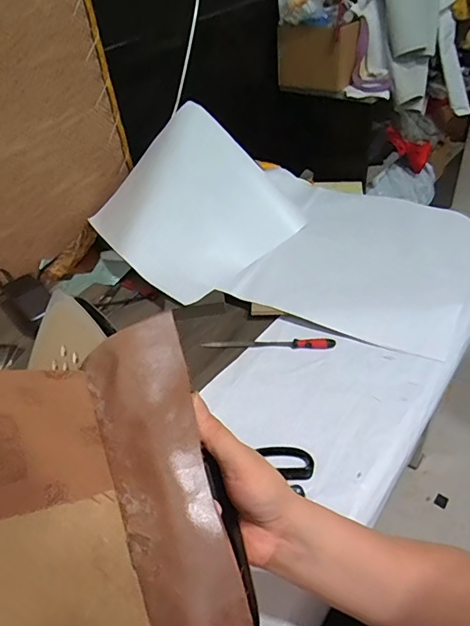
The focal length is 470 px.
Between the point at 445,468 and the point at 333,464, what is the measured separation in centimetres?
89.3

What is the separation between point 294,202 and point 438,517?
0.89 metres

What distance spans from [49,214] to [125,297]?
226 mm

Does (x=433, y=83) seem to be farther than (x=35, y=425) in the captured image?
Yes

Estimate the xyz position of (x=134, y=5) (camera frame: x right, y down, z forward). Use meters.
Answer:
(-0.299, -0.916, 1.395)

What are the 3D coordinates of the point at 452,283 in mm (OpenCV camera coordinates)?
(347, -46, 748)

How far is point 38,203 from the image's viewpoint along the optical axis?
85.6cm

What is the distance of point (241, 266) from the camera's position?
816mm

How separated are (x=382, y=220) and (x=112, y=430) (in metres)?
0.77

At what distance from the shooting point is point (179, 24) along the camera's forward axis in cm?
134.3

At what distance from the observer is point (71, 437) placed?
22.5cm

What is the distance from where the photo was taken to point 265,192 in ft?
2.87

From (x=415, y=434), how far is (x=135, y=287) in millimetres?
511

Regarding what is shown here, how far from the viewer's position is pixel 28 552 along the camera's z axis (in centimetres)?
18.3

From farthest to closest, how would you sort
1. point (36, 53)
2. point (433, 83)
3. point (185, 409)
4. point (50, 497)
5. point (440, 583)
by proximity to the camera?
point (433, 83)
point (36, 53)
point (440, 583)
point (185, 409)
point (50, 497)

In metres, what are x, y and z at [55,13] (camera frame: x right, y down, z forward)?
(-0.294, -0.491, 0.770)

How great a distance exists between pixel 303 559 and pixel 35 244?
29.29 inches

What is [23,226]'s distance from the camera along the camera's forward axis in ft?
2.78

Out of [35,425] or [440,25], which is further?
[440,25]

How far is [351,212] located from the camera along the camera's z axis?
900 mm

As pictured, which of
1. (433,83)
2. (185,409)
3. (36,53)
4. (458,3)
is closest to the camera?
(185,409)

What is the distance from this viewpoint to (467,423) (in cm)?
136.7

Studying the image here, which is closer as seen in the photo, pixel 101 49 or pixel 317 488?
pixel 317 488
